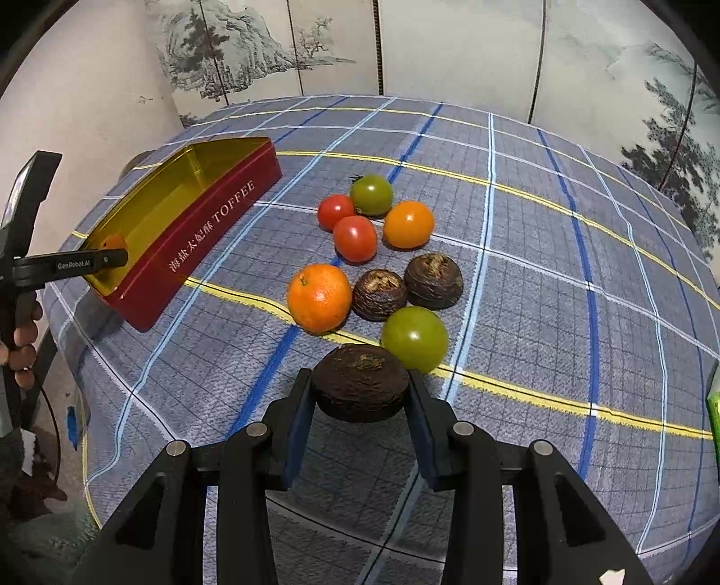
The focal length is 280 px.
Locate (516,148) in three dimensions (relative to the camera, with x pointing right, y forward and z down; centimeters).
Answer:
(24.0, 31.8, -23.9)

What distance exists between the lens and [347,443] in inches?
5.31

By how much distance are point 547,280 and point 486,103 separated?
79.2 cm

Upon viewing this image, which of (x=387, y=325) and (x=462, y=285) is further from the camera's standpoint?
(x=462, y=285)

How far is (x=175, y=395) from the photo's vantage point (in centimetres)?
15.1

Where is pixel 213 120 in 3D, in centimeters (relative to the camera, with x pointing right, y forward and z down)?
(-38.2, 53.4, -48.7)

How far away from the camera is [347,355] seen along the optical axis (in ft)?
0.378

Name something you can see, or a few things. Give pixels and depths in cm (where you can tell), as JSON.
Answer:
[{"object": "painted folding screen", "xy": [450, 49]}, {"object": "orange tomato", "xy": [408, 224], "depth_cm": 18.8}, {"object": "dark brown fruit", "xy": [360, 383], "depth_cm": 10.2}, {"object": "green tomato", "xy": [414, 338], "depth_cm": 13.4}]

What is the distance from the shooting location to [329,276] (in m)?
0.156

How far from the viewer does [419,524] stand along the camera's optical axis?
0.350 ft

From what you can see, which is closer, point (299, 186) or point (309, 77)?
point (299, 186)

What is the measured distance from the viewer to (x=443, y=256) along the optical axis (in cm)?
16.6

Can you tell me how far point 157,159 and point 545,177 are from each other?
0.737 metres

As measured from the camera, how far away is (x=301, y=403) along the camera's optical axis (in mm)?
91

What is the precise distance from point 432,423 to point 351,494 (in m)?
0.076

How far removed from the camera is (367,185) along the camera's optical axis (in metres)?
0.209

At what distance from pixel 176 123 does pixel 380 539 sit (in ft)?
7.078

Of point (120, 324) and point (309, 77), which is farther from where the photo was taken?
point (309, 77)
